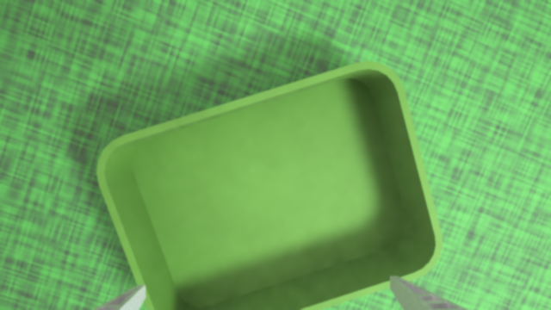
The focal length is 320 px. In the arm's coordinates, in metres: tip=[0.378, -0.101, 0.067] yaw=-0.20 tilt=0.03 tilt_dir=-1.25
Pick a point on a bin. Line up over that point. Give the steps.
Bin: pixel (276, 197)
Spot straight below the gripper: (264, 198)
Offset right in the picture ≈ 0.012 m
Offset up in the picture ≈ 0.000 m
Picture right, in the arm's axes = (cos(yaw), sin(yaw)) = (cos(-0.20), sin(-0.20)) = (0.980, -0.199)
Picture up, in the arm's axes = (-sin(yaw), cos(yaw)) = (0.199, 0.980)
Move = offset right × picture right + offset up × picture up = 0.012 × (0.980, -0.199) + 0.000 × (0.199, 0.980) = (0.012, -0.002) m
Goal = tip + move = (0.378, -0.101) + (0.012, -0.002) = (0.390, -0.103) m
Distance to move = √(0.012² + (-0.002)²) = 0.012 m
Lined up before the move (within 0.02 m)? 0.012 < 0.02, so yes
